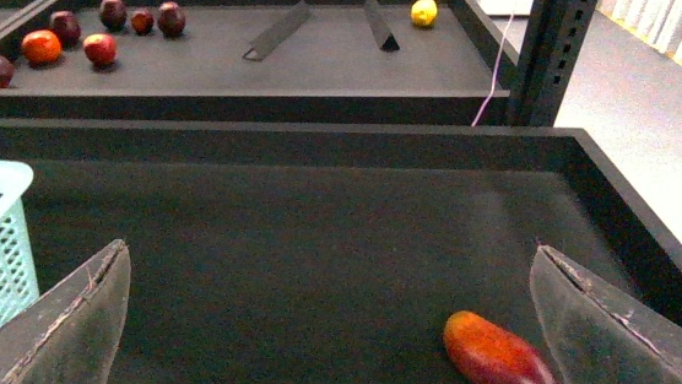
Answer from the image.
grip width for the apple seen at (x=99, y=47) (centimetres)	7
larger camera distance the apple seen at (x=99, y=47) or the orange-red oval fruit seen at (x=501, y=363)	apple
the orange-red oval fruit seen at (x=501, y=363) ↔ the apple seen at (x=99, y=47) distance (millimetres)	1040
